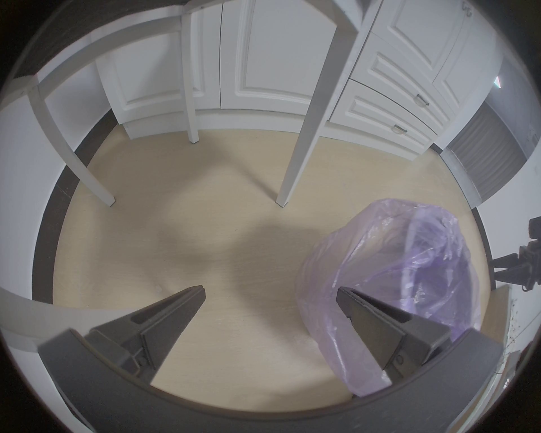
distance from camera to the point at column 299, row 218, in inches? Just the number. 14.4
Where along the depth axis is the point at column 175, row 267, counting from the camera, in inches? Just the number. 10.4
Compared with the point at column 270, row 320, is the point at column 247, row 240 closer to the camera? no
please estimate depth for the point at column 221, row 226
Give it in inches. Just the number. 12.8
